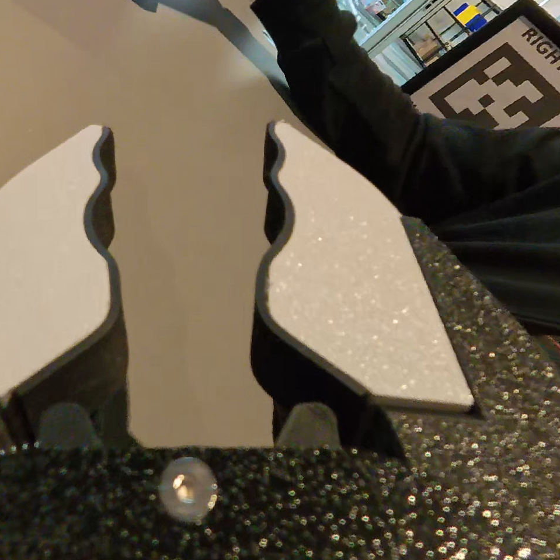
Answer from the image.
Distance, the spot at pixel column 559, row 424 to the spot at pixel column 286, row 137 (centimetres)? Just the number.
7.7
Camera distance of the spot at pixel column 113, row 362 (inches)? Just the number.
2.9
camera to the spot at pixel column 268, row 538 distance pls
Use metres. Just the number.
0.054
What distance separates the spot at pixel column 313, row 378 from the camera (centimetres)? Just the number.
7.4
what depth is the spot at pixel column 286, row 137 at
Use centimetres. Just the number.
11.8
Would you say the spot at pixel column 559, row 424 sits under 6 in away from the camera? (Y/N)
Y.
